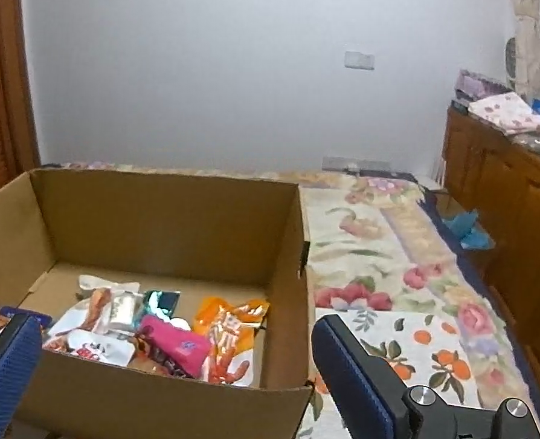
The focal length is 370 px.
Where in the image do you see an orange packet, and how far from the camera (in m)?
(226, 316), 0.332 m

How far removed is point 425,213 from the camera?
48.35 inches

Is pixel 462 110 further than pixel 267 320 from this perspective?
Yes

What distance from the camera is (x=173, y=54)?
1.831m

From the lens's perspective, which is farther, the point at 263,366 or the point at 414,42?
the point at 414,42

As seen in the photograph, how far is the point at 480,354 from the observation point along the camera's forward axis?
2.193ft

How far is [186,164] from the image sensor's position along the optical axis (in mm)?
2145

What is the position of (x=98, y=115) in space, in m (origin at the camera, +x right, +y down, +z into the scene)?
(-0.992, -0.624, 1.973)

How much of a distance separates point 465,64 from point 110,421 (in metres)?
2.333

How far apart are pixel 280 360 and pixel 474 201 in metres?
1.854

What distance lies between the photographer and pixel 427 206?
4.188 ft

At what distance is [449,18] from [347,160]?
1079 mm

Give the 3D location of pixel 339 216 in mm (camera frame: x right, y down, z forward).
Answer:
(224, -10, 1185)

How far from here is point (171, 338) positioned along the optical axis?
0.900 ft

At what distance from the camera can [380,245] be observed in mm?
1031

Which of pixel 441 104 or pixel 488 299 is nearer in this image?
pixel 488 299

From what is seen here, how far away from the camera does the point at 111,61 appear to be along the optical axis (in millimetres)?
1827

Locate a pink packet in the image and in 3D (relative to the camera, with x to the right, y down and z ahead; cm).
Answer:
(174, 343), at (-7.1, 9.7, 27.1)

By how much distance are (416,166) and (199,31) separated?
148.2cm
